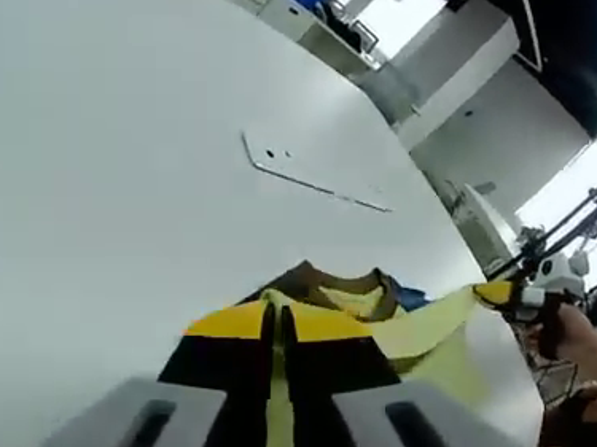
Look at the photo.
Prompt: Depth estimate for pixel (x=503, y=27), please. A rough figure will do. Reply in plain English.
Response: Looks like 3090 mm.

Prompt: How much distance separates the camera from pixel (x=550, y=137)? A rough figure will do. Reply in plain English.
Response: Maybe 3638 mm.

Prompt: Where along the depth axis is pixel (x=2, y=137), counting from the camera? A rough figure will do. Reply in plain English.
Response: About 134 mm.

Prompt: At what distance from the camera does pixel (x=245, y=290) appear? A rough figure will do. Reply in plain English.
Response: About 220 mm from the camera.

